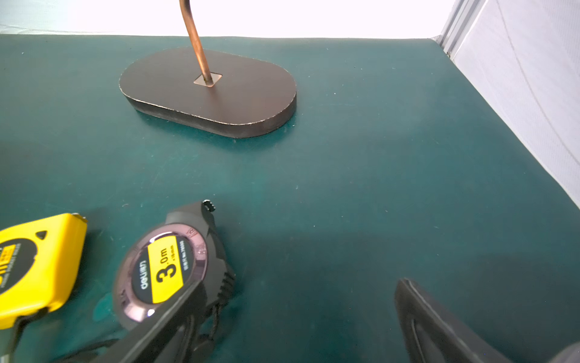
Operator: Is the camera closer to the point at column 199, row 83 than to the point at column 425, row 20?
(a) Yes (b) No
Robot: (a) Yes
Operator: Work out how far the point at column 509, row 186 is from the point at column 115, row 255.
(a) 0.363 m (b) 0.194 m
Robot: (a) 0.363 m
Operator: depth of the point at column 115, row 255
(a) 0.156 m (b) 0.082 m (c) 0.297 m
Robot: (a) 0.156 m
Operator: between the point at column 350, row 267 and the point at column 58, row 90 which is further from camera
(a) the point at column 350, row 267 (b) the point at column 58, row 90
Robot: (b) the point at column 58, row 90
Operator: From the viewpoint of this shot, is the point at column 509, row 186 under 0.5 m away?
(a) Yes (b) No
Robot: (a) Yes
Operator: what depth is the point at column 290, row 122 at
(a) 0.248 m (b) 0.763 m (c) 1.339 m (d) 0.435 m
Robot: (a) 0.248 m
